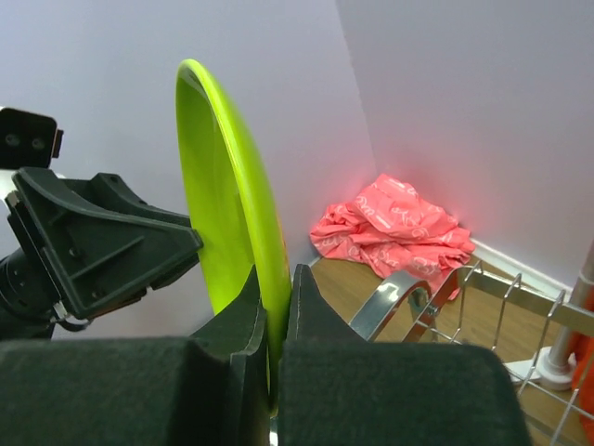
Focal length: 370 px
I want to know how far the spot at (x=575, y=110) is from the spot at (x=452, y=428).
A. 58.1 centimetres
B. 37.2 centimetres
A.

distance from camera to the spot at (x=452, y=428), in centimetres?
2.8 centimetres

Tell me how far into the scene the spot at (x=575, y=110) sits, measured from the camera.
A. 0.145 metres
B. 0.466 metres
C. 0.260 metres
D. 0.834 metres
B.

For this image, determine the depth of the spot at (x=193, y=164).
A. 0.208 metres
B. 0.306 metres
A.

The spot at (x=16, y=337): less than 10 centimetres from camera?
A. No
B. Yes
A.

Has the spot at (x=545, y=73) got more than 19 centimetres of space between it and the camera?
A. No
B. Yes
B.

